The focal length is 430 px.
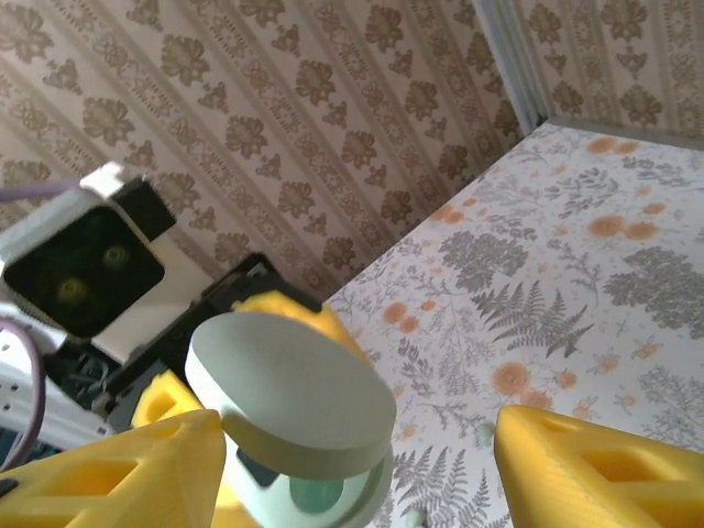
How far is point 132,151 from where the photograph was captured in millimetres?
640

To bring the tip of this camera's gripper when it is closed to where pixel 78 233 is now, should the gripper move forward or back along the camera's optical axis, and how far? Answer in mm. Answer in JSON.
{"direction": "forward", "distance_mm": 46}

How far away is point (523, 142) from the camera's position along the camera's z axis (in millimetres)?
774

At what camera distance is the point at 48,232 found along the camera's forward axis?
0.13 meters

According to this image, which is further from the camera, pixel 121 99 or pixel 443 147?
pixel 443 147

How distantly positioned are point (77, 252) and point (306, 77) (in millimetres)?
614

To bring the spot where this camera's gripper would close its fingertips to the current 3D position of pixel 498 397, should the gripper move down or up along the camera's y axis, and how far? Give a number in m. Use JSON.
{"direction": "down", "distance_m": 0.110}

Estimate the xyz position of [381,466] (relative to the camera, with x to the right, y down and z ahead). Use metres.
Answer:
(0.006, 0.049, 0.103)

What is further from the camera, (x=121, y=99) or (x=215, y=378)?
(x=121, y=99)

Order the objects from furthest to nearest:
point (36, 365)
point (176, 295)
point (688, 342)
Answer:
1. point (688, 342)
2. point (36, 365)
3. point (176, 295)

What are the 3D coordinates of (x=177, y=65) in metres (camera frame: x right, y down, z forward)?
(-0.257, -0.287, 0.616)

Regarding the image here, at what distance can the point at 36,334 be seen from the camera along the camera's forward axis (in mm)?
288

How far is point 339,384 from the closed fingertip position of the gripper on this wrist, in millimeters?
17

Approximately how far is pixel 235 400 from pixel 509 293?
1.685 ft

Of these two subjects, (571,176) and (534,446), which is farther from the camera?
(571,176)

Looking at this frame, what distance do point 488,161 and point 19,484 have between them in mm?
892

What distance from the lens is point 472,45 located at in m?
0.75

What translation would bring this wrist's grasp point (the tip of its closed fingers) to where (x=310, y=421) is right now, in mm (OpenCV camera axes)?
(-11, -1, 0)

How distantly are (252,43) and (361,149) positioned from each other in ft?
0.79

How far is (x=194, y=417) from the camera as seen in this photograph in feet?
0.28

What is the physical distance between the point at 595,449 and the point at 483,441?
41.0 cm

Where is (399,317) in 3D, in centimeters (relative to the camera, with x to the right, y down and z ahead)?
(6.6, 7.9, 63.8)

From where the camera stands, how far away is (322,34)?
26.14 inches

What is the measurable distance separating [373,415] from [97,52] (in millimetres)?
676

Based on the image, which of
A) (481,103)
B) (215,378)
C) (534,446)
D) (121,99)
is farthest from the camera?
(481,103)

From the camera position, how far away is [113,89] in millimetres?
600

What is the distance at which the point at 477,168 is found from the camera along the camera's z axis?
85.9 cm
